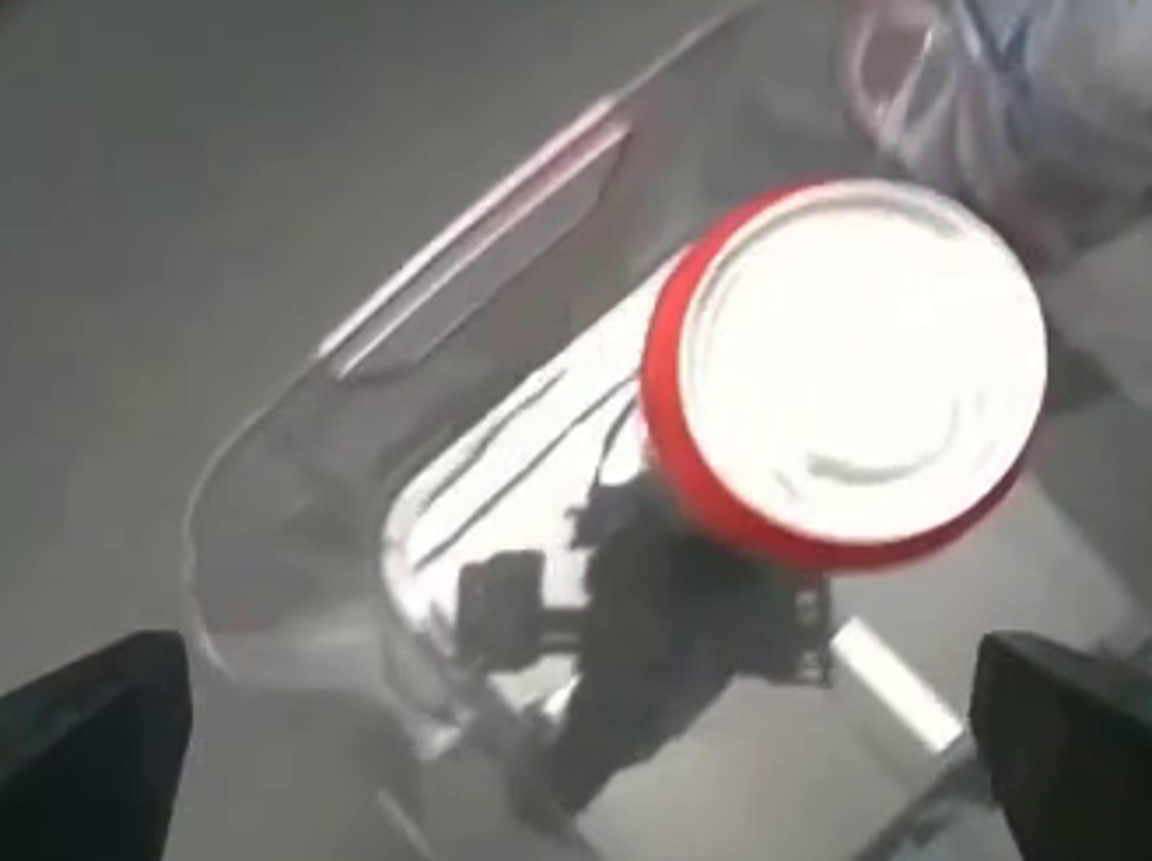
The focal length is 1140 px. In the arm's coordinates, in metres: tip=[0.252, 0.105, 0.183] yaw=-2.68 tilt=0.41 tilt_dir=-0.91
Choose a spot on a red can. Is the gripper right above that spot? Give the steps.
Red can: pixel (838, 376)
Where the gripper would land: (601, 605)
Gap right in the image ~ 0.037 m
Gap up in the image ~ 0.040 m
Image right, in the arm's axes = (cos(yaw), sin(yaw)) = (cos(-2.68), sin(-2.68)) = (-0.895, -0.445)
Image up, in the arm's axes = (-sin(yaw), cos(yaw)) = (0.445, -0.895)
Move = gap right * image right + gap up * image up = 0.037 * (-0.895, -0.445) + 0.040 * (0.445, -0.895) = (-0.015, -0.052) m
New position = tip + move = (0.252, 0.105) + (-0.015, -0.052) = (0.237, 0.053) m
Length of the move = sqrt((-0.015)**2 + (-0.052)**2) = 0.054 m
Lined up (within 0.02 m)? 0.054 >= 0.02, so no
